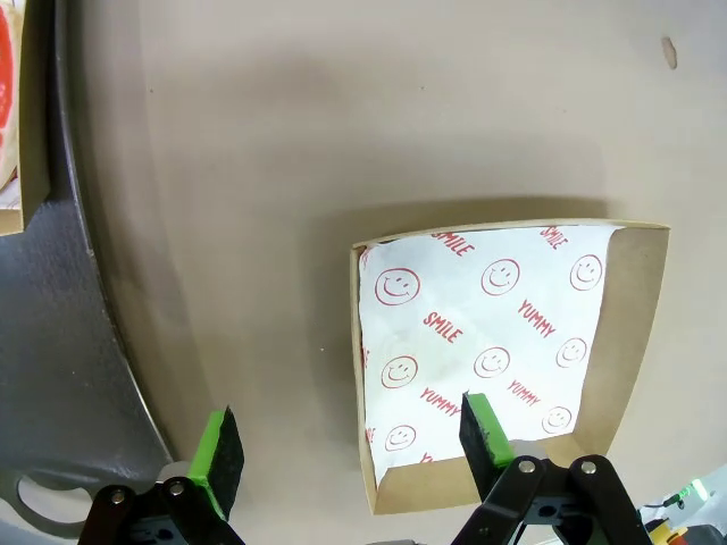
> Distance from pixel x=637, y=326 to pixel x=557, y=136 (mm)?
~96 millimeters.
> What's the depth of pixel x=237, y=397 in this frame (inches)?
~7.5 inches.
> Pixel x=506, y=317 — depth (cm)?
~17.5 centimeters.
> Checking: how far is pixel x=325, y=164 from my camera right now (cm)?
~15.2 centimeters.
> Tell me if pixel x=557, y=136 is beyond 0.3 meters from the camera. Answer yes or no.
No.
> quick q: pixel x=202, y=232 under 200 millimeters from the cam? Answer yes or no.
Yes.
